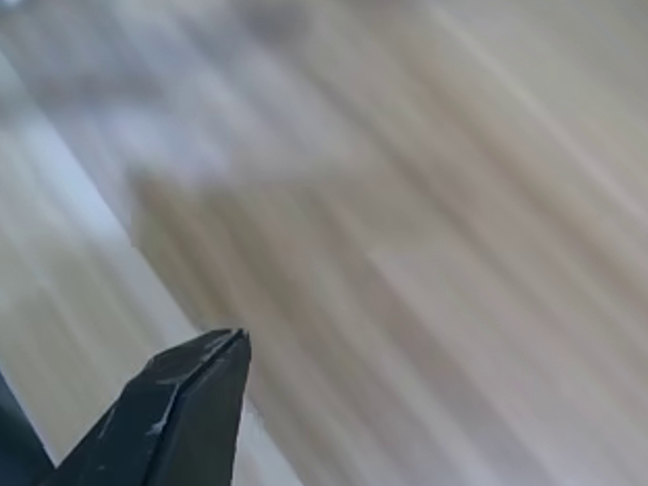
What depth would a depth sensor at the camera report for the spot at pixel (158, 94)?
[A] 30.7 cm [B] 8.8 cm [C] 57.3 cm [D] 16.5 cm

[A]

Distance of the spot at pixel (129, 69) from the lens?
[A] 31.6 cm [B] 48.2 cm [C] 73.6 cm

[A]

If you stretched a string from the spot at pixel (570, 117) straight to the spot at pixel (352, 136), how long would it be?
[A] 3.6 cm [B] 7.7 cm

[B]

